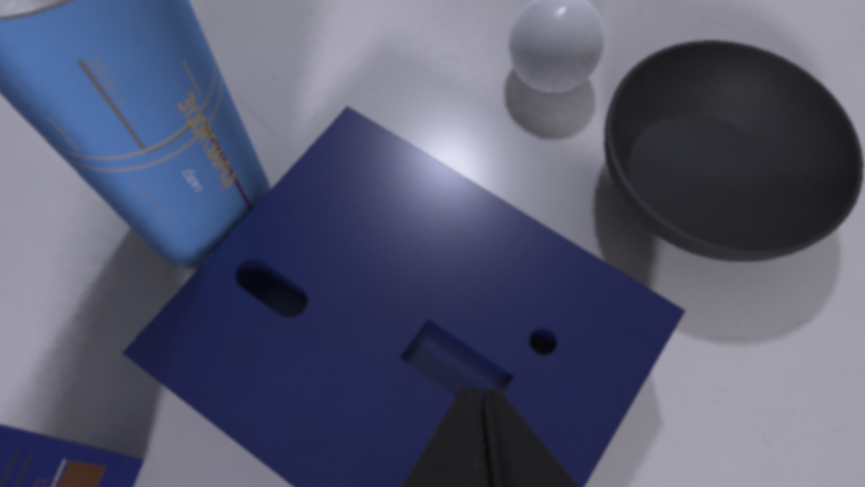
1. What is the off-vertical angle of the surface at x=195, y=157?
approximately 0 deg
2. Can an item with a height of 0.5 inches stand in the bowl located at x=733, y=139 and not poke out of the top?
yes
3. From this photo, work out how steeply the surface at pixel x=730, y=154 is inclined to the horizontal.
approximately 0 deg
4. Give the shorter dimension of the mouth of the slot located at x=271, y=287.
approximately 0.4 inches
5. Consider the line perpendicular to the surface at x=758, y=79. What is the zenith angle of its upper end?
approximately 67 deg
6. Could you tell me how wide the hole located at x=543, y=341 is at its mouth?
approximately 0.3 inches
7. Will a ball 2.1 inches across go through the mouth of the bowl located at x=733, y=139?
yes
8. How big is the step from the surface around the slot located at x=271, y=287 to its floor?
approximately 0.7 inches
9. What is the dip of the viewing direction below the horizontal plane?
approximately 65 deg
